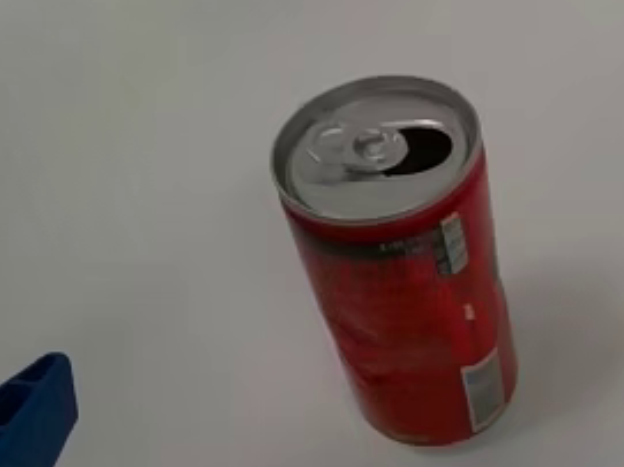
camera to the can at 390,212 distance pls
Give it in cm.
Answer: approx. 20.6 centimetres
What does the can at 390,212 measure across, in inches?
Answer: approx. 1.9 inches
